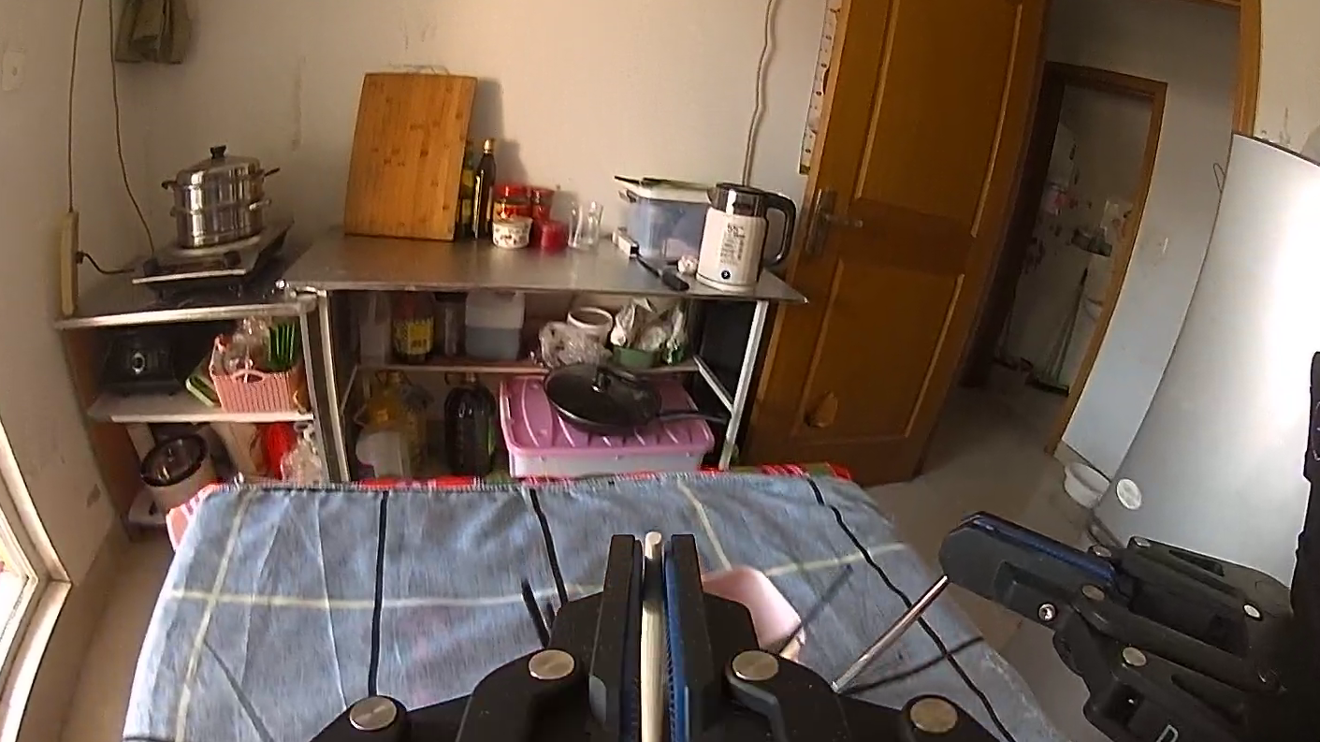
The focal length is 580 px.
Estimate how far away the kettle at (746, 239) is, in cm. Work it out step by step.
Actual size ≈ 23.7 cm
Endpoints: (739, 289), (755, 188)
Size in the image = √((755 − 739)² + (289 − 188)²) = 102 px
Depth = focal length × actual size / size in the image = 580 × 23.7 / 102 = 134.8 cm
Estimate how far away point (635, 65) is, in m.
1.395
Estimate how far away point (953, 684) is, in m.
0.431
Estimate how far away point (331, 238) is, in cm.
128.3
